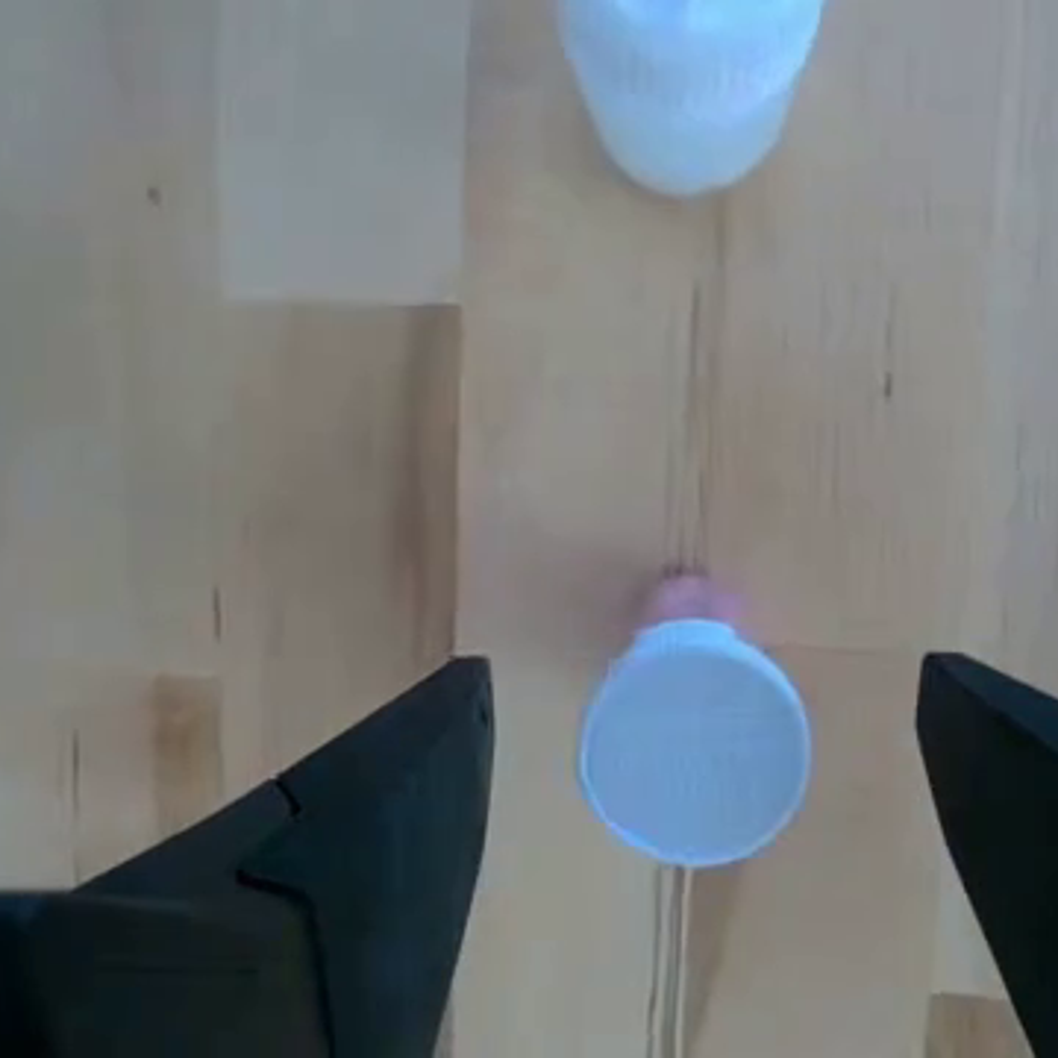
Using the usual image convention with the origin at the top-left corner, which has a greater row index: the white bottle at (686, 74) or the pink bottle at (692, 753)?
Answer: the pink bottle
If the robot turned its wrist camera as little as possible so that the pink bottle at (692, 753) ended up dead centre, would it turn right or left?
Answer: right
